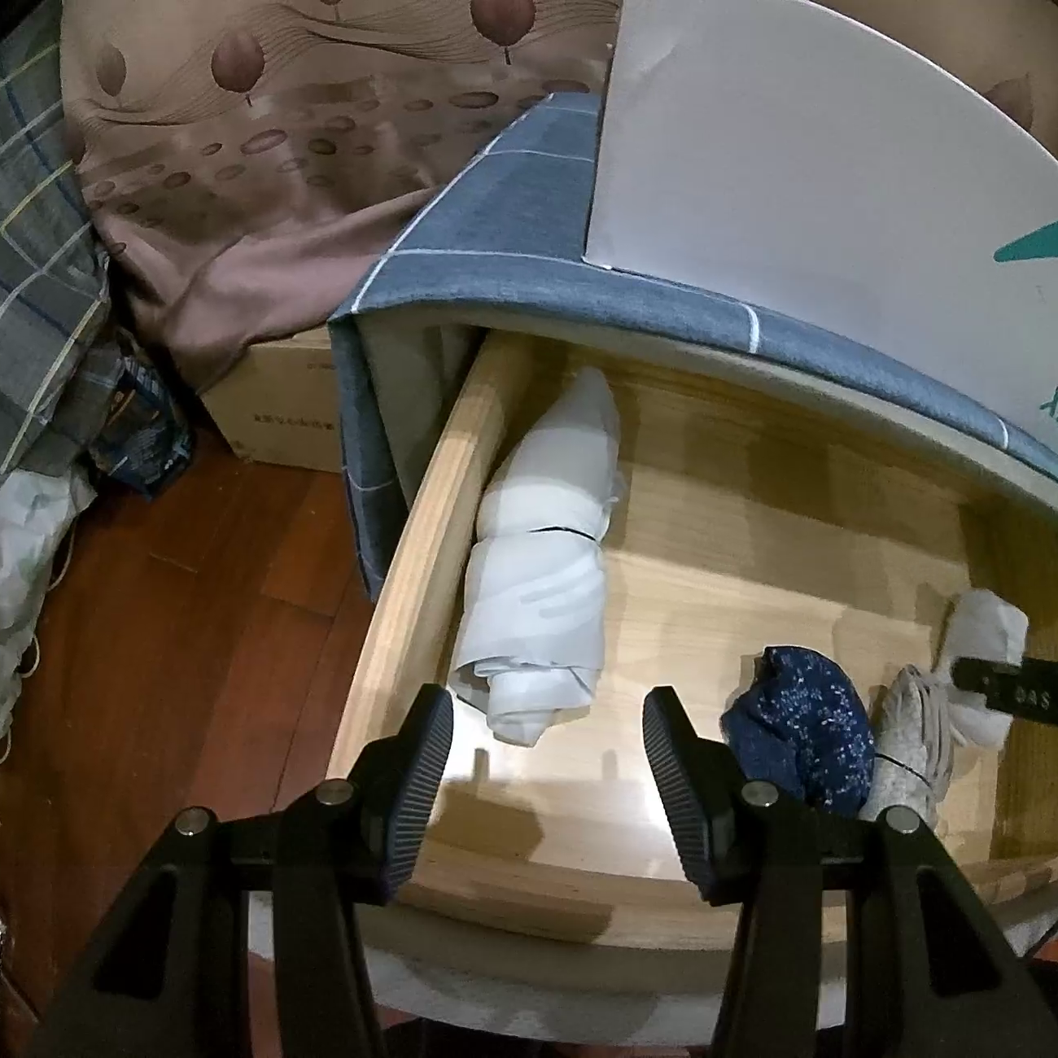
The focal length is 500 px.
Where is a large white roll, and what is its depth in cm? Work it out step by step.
Position in the image: (547, 587)
Endpoints: (474, 544), (604, 565)
Size in pixels = √((604 - 474)² + (565 - 544)²) = 132 px
Actual size ≈ 5.6 cm
Distance = focal length × actual size / size in pixels = 500 × 5.6 / 132 = 21.2 cm
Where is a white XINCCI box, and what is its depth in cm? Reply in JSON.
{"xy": [840, 204], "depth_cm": 10.3}
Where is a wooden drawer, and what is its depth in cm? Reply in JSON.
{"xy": [425, 570], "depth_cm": 17.0}
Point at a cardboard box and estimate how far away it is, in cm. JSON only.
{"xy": [278, 408], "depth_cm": 50.8}
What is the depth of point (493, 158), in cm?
19.3
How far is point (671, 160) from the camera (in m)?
0.108
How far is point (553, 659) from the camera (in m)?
0.188
